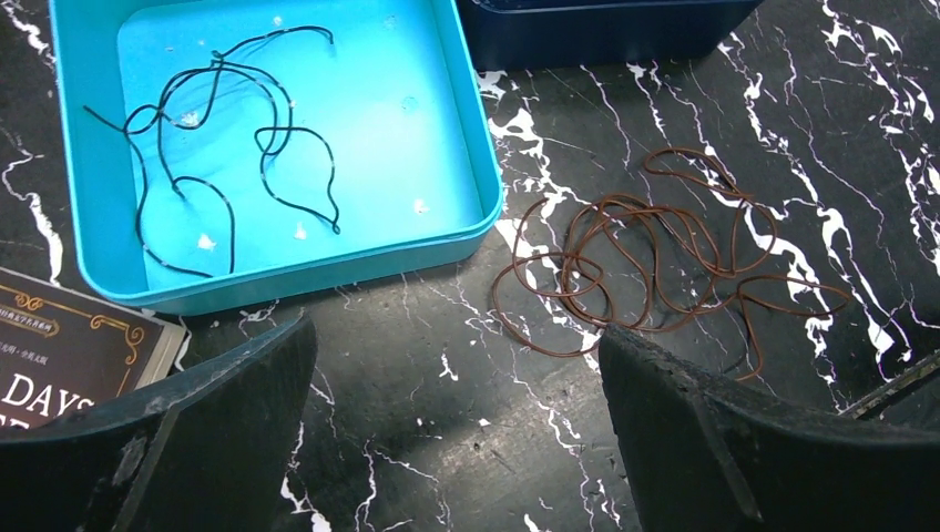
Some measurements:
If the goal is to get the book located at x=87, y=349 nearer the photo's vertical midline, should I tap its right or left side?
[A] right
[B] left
[B]
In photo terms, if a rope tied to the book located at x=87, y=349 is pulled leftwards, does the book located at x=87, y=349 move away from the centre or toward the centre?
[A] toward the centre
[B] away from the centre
[B]
